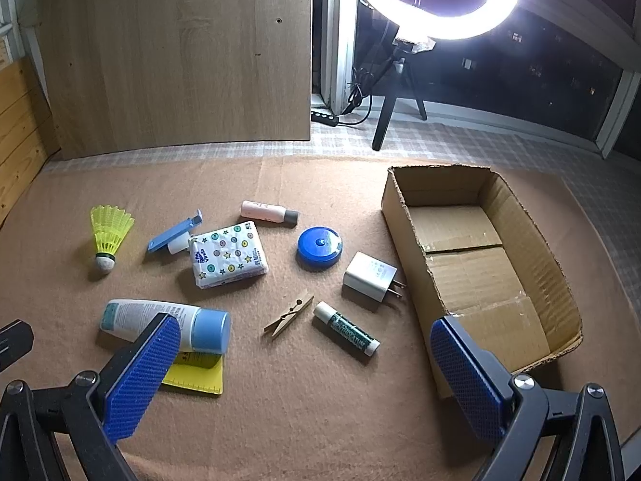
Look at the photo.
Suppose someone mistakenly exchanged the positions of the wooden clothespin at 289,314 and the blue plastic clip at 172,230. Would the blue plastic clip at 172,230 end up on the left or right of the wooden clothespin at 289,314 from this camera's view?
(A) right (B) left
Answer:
(A) right
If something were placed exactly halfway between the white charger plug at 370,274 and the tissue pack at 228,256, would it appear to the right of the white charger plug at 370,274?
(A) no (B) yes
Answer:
(A) no
